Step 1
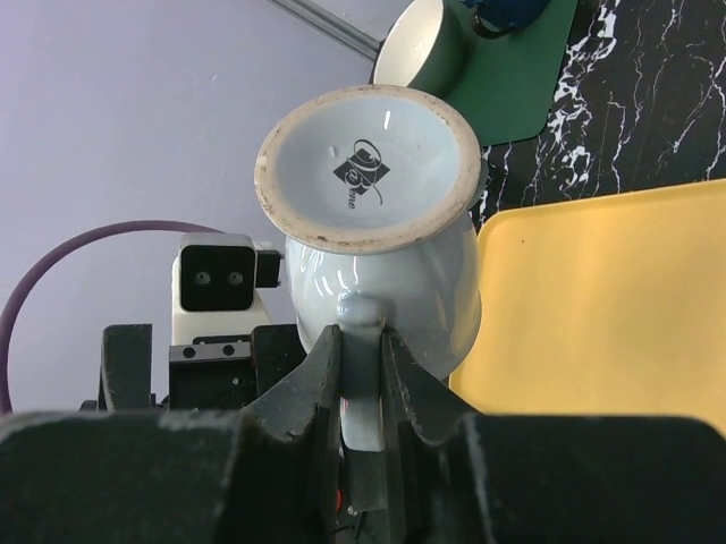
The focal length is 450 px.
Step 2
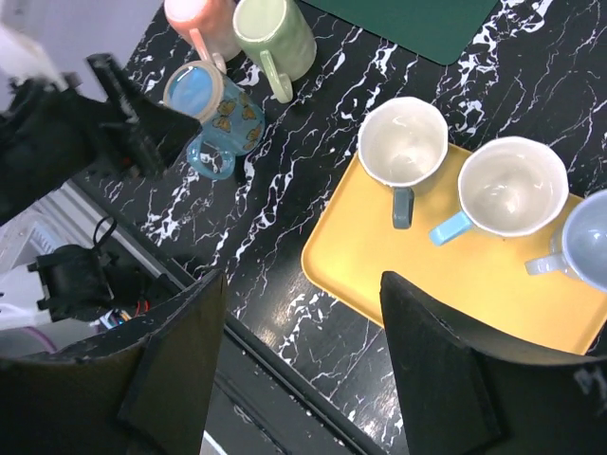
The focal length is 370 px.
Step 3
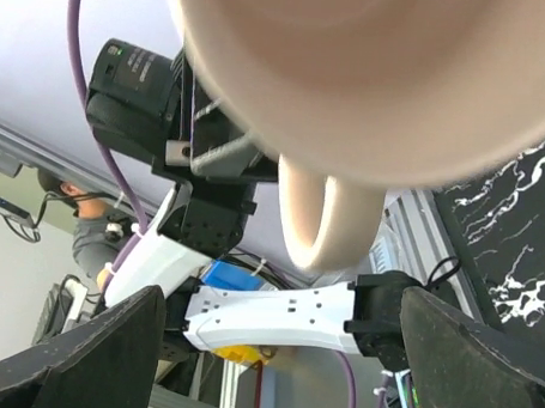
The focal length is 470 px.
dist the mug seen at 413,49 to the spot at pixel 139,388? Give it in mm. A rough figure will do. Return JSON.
{"estimate_mm": 113}
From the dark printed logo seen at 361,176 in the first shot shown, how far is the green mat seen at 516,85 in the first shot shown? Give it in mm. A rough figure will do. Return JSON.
{"estimate_mm": 476}
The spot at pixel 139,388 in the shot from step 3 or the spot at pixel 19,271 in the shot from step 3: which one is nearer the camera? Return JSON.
{"estimate": "spot at pixel 139,388 in the shot from step 3"}
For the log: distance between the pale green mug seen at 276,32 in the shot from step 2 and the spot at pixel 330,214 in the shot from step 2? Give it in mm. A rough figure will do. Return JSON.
{"estimate_mm": 223}
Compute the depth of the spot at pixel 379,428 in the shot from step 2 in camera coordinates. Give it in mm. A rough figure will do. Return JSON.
{"estimate_mm": 425}
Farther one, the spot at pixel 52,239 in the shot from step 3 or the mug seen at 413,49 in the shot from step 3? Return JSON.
{"estimate": "spot at pixel 52,239 in the shot from step 3"}
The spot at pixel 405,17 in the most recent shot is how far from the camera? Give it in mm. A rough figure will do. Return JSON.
{"estimate_mm": 127}
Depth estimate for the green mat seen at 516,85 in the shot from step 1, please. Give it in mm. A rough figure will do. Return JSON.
{"estimate_mm": 526}
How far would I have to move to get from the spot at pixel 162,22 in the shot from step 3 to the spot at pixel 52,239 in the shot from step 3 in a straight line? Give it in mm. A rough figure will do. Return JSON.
{"estimate_mm": 2186}
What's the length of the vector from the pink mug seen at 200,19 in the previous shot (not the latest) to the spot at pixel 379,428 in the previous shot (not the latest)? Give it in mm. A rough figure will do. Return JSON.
{"estimate_mm": 549}
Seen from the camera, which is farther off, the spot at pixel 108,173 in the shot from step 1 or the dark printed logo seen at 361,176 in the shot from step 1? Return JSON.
{"estimate": "spot at pixel 108,173 in the shot from step 1"}
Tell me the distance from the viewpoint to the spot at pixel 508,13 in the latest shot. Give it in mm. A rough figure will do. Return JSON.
{"estimate_mm": 108}
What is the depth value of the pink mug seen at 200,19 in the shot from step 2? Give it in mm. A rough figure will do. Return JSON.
{"estimate_mm": 472}
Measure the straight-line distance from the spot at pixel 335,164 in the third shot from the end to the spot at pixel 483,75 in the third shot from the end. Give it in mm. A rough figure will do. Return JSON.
{"estimate_mm": 532}
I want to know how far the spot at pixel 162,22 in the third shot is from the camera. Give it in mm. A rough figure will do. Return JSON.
{"estimate_mm": 611}
